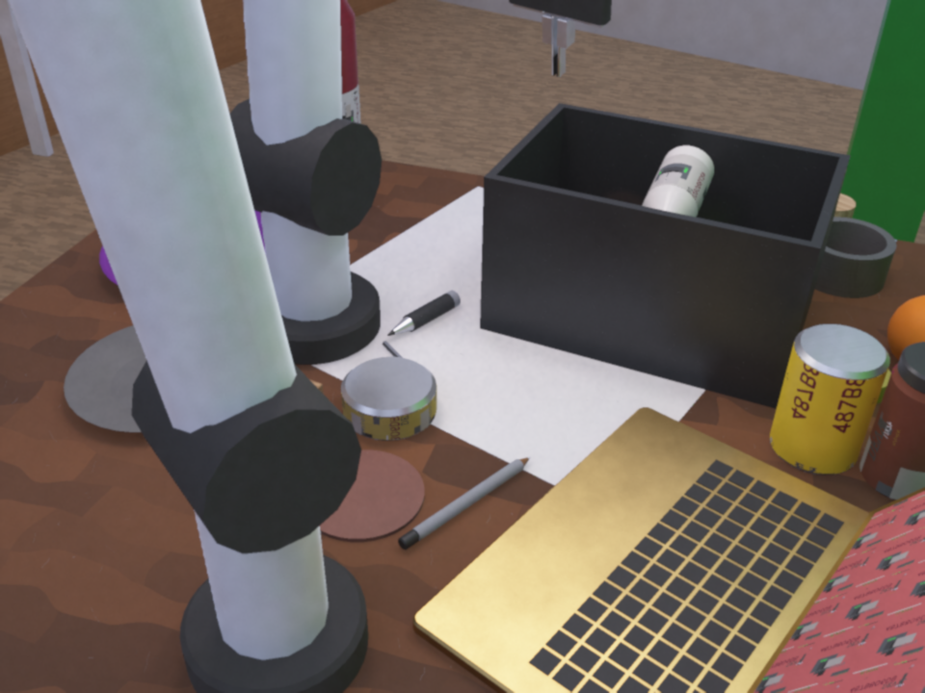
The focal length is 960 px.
Tell me the distance from the camera to the can at pixel (828, 398). I need it in millimeters. Leave out the unit. Answer: 763
From the camera's point of view, is point (606, 344) more than 400 millimeters away? Answer: yes
How distant is point (848, 442) from the laptop at pixel (690, 580)? I need it in millimeters. Leave out the unit. Answer: 196
What's the camera's distance to the laptop at pixel (690, 580)? I need it in millimeters. Leave out the unit. Answer: 701
Identify the one closer to the camera: point (235, 402) or point (837, 318). Answer: point (235, 402)
